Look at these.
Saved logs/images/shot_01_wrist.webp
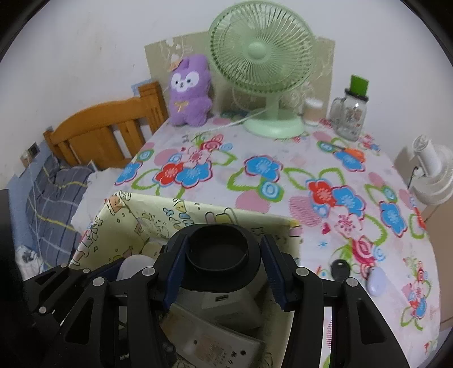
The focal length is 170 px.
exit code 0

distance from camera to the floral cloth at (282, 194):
27.5 cm
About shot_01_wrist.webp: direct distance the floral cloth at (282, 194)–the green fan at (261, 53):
25.5 cm
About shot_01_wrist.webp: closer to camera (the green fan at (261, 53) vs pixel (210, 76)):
the green fan at (261, 53)
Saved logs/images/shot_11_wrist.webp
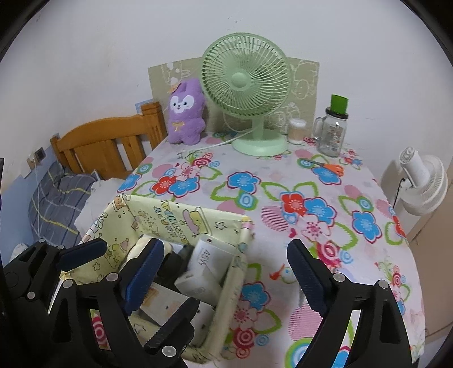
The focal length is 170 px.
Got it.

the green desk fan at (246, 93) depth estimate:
32.9 cm
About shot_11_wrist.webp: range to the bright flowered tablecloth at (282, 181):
37.8 cm
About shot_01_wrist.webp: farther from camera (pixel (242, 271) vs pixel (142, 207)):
pixel (142, 207)
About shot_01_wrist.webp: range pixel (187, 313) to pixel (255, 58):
38.0 cm
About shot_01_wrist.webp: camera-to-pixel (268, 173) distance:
31.4 cm
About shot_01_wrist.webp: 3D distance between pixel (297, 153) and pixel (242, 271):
31.7 cm
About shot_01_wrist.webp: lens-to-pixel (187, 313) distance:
13.2 cm
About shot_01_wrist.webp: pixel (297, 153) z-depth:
35.0 cm
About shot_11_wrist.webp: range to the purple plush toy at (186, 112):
49.2 cm
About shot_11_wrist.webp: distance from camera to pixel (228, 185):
37.3 cm
